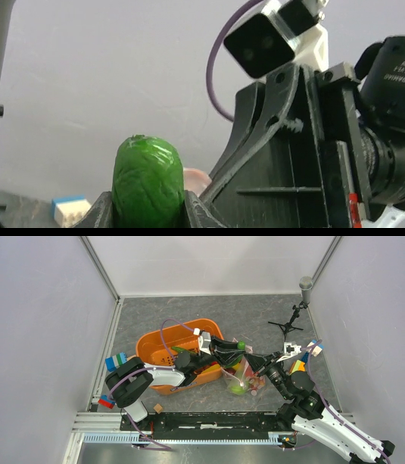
Right now, the green pod at column 148, row 176 is 1.4 in from the gripper tips.
